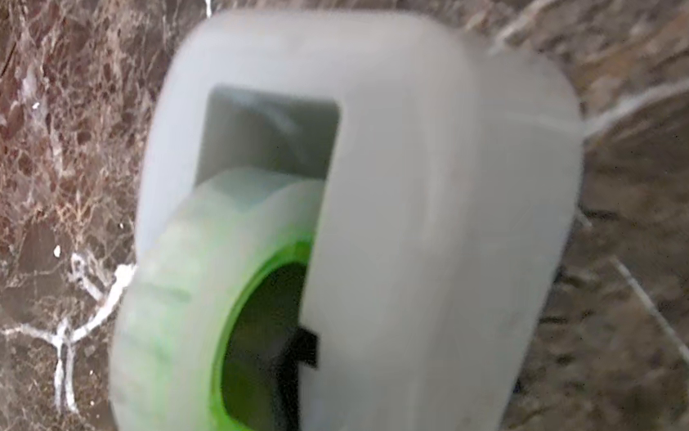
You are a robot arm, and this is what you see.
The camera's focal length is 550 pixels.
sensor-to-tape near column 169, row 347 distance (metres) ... 0.07
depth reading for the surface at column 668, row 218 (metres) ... 0.10
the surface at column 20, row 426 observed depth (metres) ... 0.20
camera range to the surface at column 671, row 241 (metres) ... 0.10
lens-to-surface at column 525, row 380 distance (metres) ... 0.11
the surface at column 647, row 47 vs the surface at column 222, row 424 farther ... surface at column 647, row 47
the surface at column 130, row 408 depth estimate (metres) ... 0.07
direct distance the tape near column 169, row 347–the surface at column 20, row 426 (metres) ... 0.18
